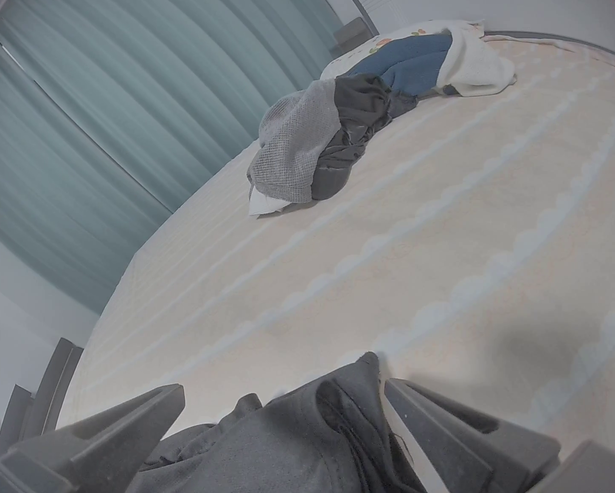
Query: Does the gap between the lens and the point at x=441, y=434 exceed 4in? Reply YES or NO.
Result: NO
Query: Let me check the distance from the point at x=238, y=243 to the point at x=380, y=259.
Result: 9.0in
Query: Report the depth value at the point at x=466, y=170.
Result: 7.2in
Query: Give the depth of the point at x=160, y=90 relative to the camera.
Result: 40.0in
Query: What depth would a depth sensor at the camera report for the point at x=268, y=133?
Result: 11.6in
